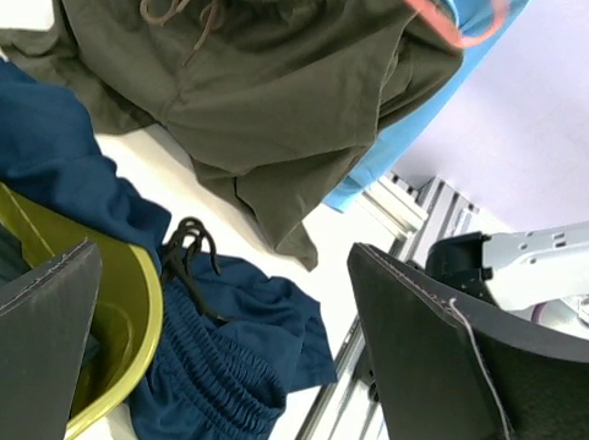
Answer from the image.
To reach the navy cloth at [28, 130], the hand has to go left.
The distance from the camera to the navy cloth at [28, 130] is thirty-two centimetres.
